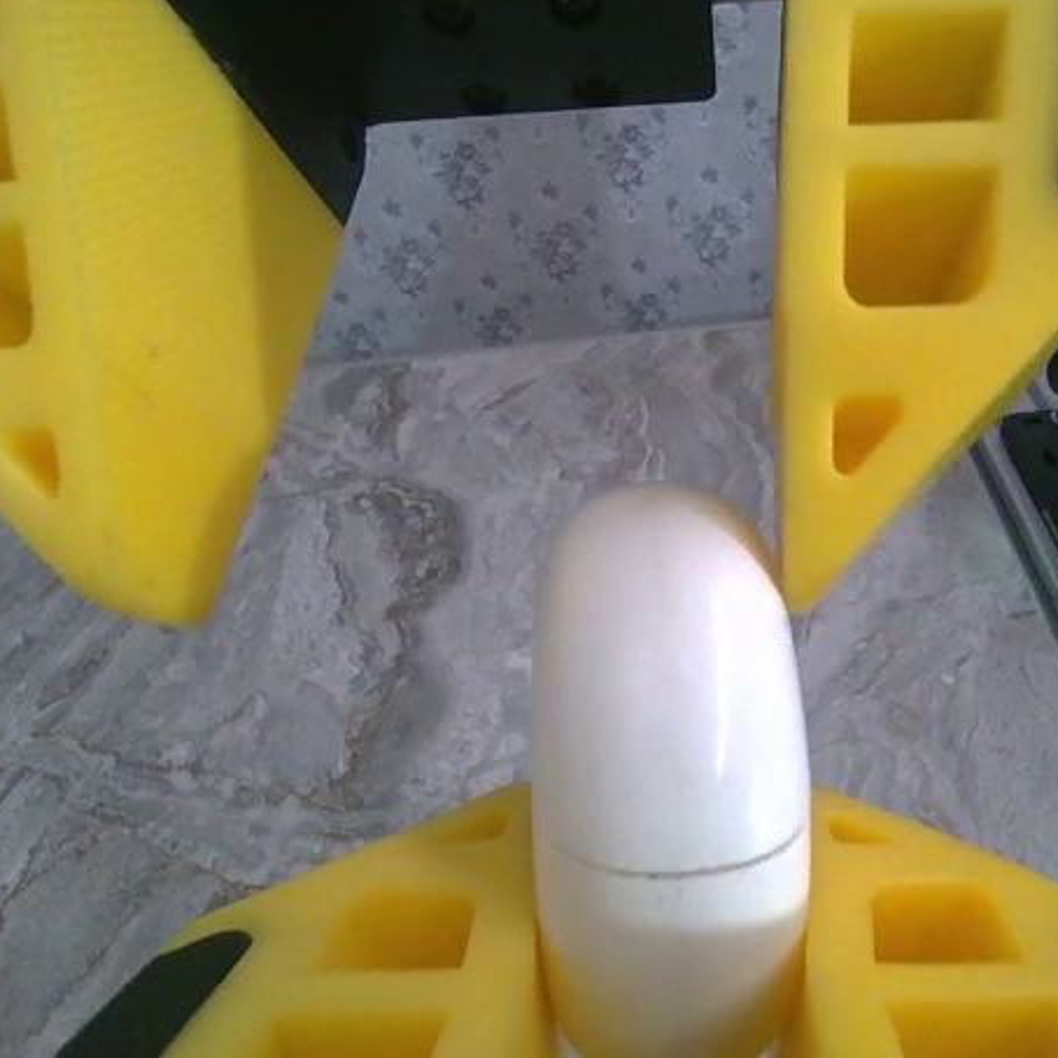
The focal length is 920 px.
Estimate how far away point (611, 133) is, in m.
0.619
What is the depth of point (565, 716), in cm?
6.1
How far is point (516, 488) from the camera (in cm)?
53.3
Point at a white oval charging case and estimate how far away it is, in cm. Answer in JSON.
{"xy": [667, 753], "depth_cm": 5.8}
